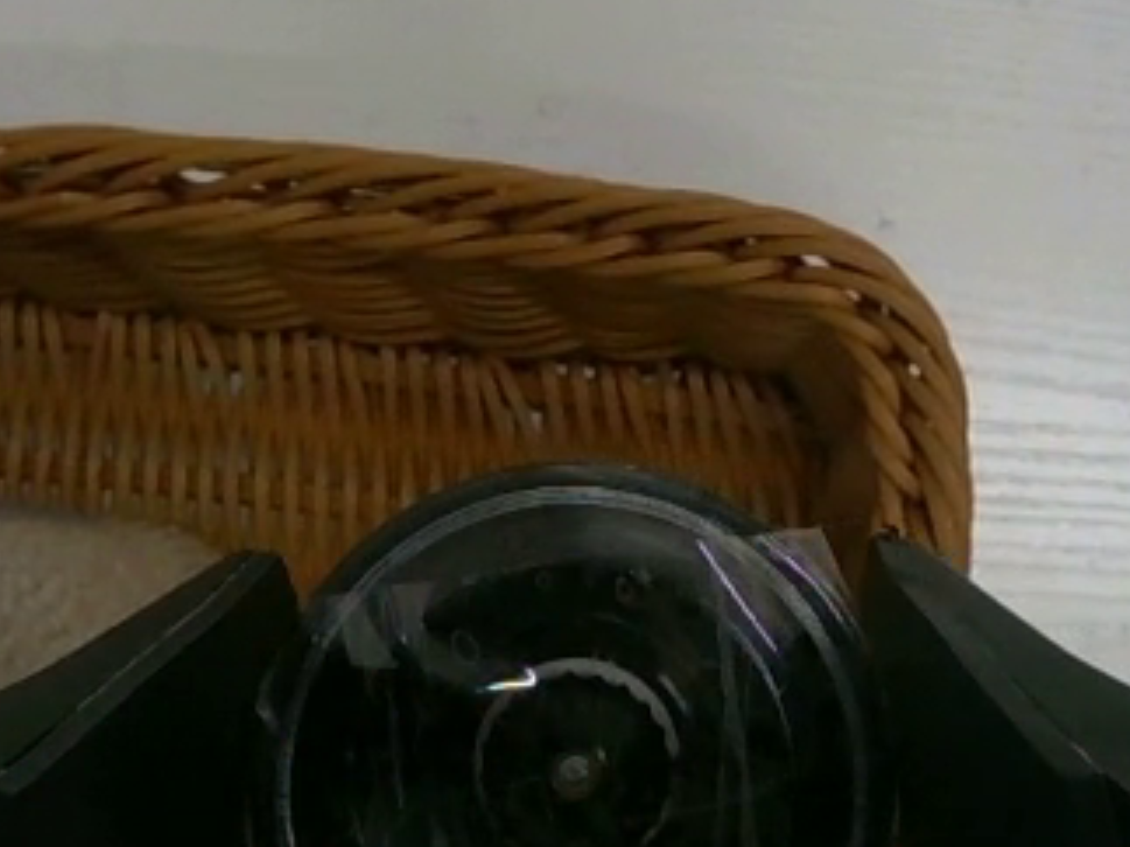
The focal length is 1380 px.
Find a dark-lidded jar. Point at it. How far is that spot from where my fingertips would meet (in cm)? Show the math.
Where the fingertips would meet: at (575, 579), depth ≈ 14.9 cm
Dark-lidded jar: at (565, 813), depth ≈ 12.7 cm
Forward = object depth − fingertip depth = 12.7 − 14.9 = -2.2 cm
Right of the fingertips ≈ 0.0 cm
Down from the fingertips ≈ 1.9 cm
Distance = √(forward² + right² + down²) = √((-2.2)² + 0.0² + 1.9²) = 2.9 cm
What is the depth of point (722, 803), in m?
0.126
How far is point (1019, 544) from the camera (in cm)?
27.8
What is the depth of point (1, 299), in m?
0.279
